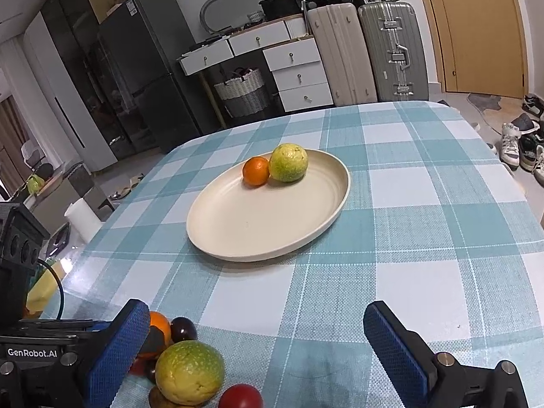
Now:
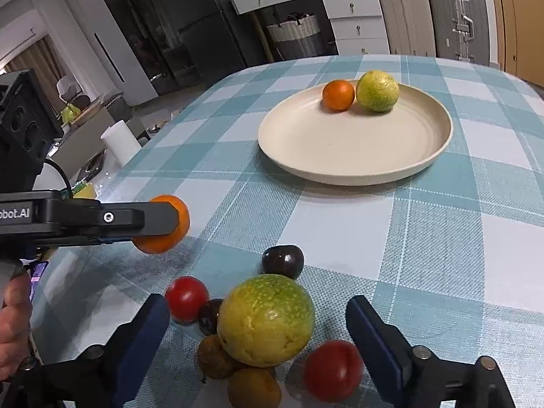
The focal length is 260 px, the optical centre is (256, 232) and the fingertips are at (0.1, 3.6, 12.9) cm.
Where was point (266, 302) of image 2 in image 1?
[180, 360]
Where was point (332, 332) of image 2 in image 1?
[240, 378]
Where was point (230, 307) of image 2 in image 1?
[159, 365]
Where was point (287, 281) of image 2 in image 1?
[197, 345]
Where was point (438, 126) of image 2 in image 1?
[341, 187]
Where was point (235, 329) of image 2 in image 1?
[163, 380]
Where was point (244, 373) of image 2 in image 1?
out of view
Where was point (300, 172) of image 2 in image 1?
[217, 256]
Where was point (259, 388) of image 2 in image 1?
out of view
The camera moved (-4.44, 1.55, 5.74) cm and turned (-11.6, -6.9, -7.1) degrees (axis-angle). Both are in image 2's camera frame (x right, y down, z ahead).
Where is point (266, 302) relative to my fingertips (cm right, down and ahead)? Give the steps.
Match in image 1: (180, 360)
Lens distortion: too large to triangulate
Depth ≈ 11.7 cm
Right of the camera ≈ 0.4 cm
Down from the camera ≈ 3.3 cm
From the fingertips = (right, down, depth) - fingertips = (0.4, 3.3, 11.7) - (0.1, 3.6, 12.9) = (0.3, -0.3, -1.2) cm
Between the fingers? yes
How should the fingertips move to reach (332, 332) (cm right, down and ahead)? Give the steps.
Match in image 1: (240, 378)
Lens distortion: too large to triangulate
Depth ≈ 14.2 cm
Right of the camera ≈ 4.5 cm
Down from the camera ≈ 5.9 cm
From the fingertips = (right, down, depth) - fingertips = (4.5, 5.9, 14.2) - (0.1, 3.6, 12.9) = (4.4, 2.3, 1.3) cm
Between the fingers? no
